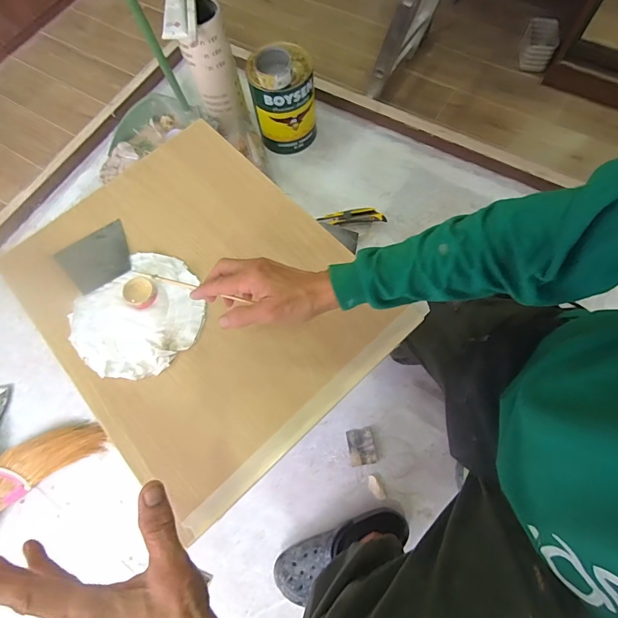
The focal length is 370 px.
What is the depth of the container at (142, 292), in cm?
50.6
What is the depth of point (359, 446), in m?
0.78
